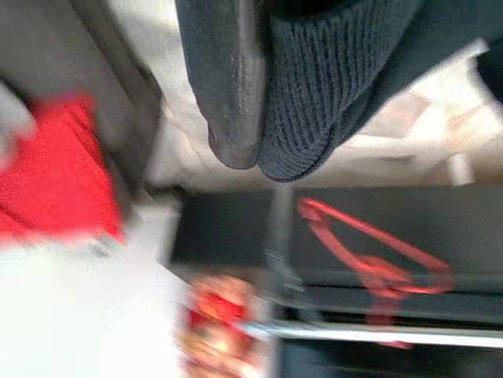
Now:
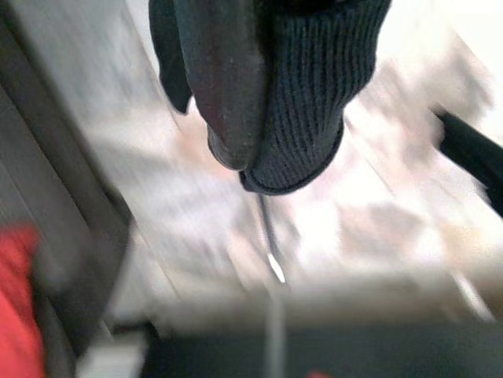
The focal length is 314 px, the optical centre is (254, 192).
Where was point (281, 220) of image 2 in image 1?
hidden
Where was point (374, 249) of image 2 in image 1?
[381, 127]
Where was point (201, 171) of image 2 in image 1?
hidden
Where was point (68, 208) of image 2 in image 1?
[113, 82]
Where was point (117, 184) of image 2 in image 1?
[145, 59]
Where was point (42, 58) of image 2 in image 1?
out of view
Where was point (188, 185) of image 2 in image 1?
hidden
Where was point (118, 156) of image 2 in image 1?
[144, 29]
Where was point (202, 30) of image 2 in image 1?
on the gripper
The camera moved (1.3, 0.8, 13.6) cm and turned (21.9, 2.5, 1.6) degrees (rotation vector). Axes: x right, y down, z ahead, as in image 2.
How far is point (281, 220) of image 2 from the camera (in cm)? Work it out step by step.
Match in image 1: hidden, so can't triangulate
Depth ≈ 104.1 cm
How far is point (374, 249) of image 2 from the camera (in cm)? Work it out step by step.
Match in image 1: (381, 127)
Lens distortion: small
Corrected for the turn = (381, 127) rotated by (-21.9, -2.5, -1.6) degrees = (364, 245)
Shift in x = 364 − 374 = -10 px
Pixels from centre = 364 − 254 = 110 px
Depth = (focal length × move right − pixels from centre × move ahead) / shift = (314 × 1.3 − 110 × 13.6) / (-10) = (408.2 − 1496) / (-10) = -1087.8 / (-10) = 108.8 cm
